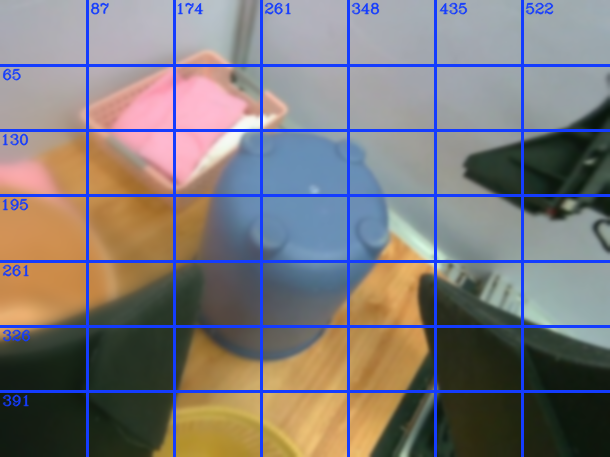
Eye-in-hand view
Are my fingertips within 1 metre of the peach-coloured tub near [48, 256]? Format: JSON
{"value": true}
